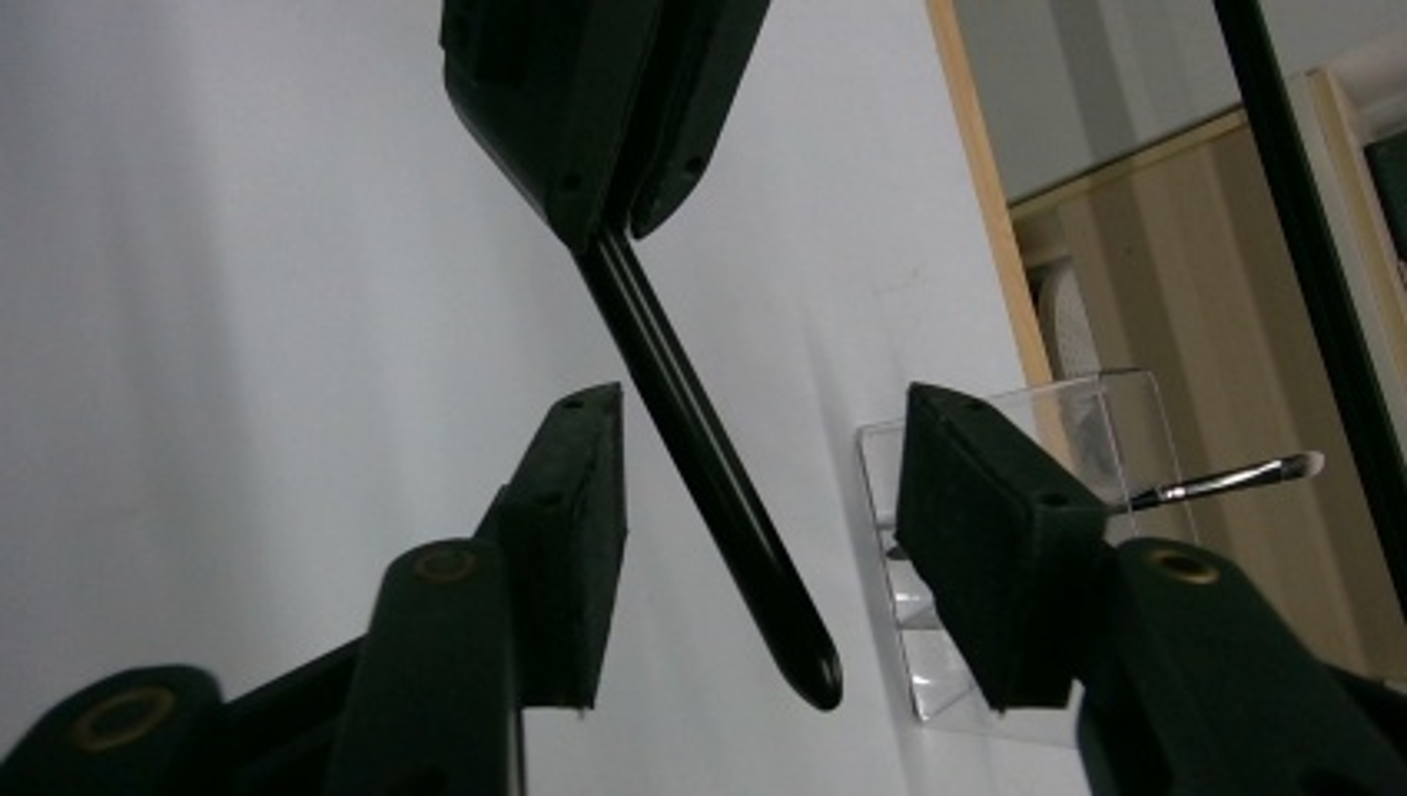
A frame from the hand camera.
Query: Can you estimate how long the thin black handle near x=658, y=359 is?
(1) 3.0 cm
(2) 13.4 cm
(3) 6.3 cm
(4) 1.4 cm
Result: 3
